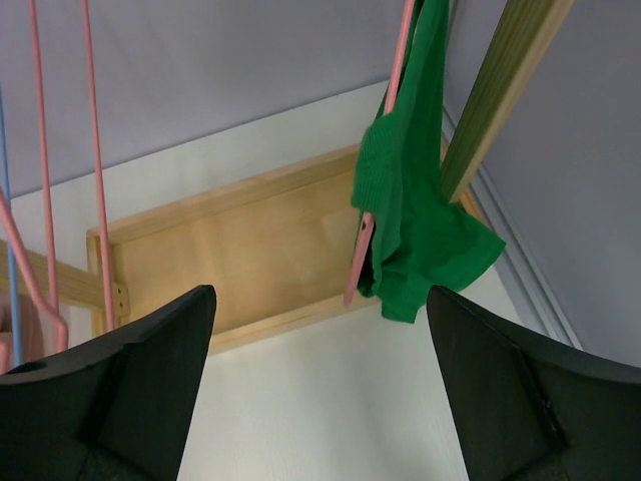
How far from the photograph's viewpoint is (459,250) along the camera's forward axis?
53.1 centimetres

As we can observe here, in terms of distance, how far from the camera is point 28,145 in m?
0.61

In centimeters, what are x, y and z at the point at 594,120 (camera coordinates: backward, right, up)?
(-41.0, 28.6, 13.1)

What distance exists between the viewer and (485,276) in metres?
0.57

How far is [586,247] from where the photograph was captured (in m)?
0.49

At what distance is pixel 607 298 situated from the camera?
482mm

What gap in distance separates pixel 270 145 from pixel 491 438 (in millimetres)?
649

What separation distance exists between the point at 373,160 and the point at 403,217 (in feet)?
1.14

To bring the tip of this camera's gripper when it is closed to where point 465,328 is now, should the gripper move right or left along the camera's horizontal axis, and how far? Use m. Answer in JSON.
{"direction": "right", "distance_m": 0.042}

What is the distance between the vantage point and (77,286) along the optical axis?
1.604ft

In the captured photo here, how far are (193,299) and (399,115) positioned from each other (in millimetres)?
136

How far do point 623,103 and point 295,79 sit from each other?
0.46 m

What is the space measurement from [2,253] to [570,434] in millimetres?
482

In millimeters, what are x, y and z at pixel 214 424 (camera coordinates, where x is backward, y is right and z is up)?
(-528, -149, -243)

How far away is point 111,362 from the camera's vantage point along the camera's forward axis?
0.08 m

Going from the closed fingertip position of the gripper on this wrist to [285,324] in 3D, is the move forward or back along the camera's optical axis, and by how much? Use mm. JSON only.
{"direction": "forward", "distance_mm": 375}

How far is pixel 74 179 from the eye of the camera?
2.302ft

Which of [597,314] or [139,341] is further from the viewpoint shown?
[597,314]

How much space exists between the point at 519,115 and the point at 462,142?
0.13 meters

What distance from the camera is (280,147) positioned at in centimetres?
68.7

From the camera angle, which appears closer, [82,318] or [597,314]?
[597,314]

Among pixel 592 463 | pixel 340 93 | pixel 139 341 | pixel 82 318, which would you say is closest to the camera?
pixel 592 463

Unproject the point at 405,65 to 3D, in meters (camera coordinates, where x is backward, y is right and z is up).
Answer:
(-0.216, 0.045, 0.099)

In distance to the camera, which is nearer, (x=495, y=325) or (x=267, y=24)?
(x=495, y=325)

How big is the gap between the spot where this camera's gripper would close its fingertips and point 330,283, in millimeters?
435

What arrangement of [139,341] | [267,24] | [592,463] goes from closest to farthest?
[592,463] < [139,341] < [267,24]

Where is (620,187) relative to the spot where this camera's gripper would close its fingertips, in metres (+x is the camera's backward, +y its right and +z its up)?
(-0.259, 0.314, 0.079)
